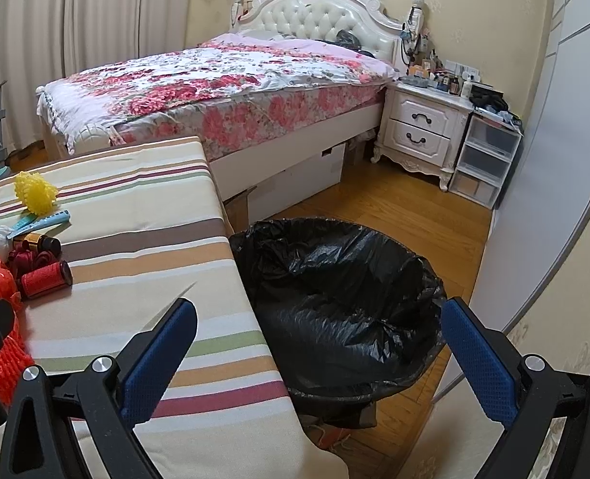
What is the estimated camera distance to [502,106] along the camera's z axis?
1.25 metres

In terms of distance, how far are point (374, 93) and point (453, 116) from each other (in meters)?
0.47

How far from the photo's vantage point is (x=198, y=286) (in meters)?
0.23

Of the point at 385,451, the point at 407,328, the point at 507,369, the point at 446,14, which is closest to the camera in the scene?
the point at 507,369

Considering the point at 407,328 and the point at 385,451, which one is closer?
the point at 407,328

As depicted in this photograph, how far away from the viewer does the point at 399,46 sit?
1.65m

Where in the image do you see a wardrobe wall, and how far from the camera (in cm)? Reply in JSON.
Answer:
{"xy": [560, 148], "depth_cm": 48.4}

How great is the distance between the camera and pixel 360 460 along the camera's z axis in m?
0.60

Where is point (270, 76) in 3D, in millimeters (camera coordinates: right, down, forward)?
(-97, -577, 948)

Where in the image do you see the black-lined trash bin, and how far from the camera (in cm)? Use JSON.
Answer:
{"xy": [343, 307], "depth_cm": 40.8}

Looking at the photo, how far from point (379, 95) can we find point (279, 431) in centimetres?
175.7

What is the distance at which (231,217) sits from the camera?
1126 millimetres

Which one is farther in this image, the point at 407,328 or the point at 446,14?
the point at 446,14

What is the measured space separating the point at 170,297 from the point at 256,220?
1087 millimetres

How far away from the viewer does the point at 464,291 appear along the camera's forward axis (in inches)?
41.07

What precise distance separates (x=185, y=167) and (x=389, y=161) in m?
1.77

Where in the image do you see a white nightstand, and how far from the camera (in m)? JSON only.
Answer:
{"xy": [420, 129], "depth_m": 1.547}

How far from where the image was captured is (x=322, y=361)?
1.182 ft

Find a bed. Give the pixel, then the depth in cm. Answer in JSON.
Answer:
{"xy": [222, 95], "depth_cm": 79.4}

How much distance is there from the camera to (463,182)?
62.40 inches

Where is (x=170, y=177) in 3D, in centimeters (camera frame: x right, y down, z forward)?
(-16.4, -7.9, 35.9)
